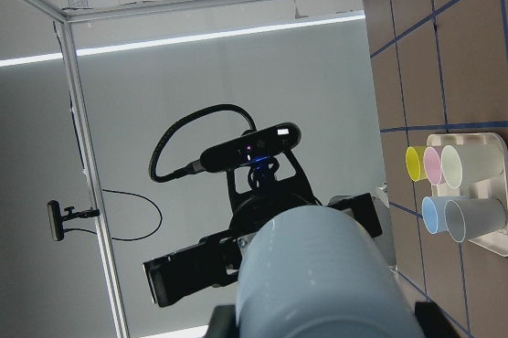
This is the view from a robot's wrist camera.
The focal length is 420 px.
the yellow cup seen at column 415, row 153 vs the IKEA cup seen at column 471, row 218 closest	the IKEA cup
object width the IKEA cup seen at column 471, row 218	0.063 meters
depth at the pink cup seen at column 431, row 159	0.823 meters
